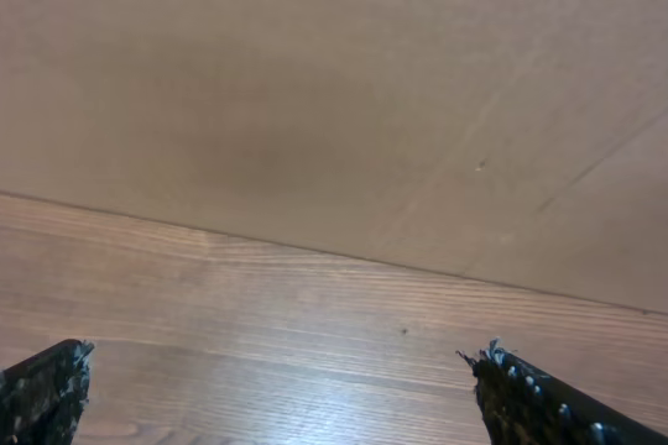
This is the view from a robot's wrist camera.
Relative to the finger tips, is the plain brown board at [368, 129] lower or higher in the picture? higher
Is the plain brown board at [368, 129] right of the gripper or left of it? right
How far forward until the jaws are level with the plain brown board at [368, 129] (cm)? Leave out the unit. 31.4
